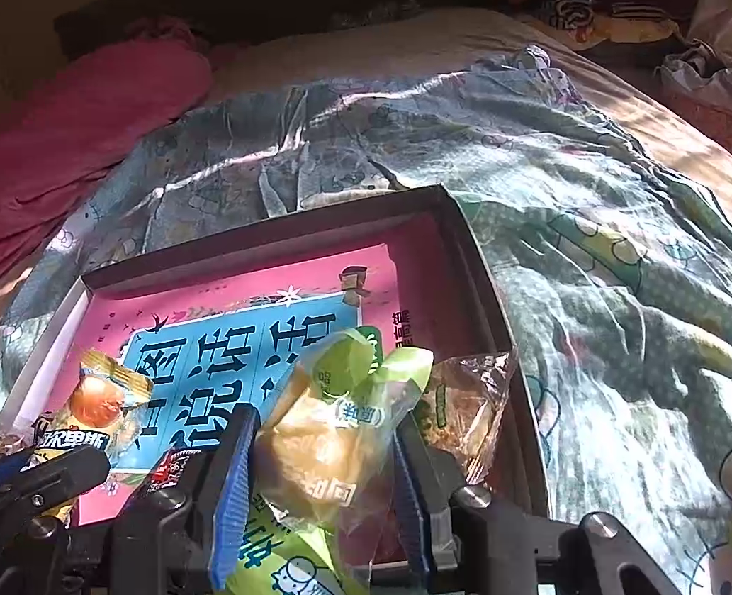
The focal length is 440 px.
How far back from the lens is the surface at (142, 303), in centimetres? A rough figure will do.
roughly 31 cm
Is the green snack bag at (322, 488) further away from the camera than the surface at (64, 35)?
no
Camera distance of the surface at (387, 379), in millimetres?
roughly 112 mm
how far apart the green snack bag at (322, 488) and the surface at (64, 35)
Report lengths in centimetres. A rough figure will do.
roughly 267 cm
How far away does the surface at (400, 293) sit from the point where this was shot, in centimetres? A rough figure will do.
roughly 25 cm
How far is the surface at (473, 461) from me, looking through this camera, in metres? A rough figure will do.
roughly 0.13 m
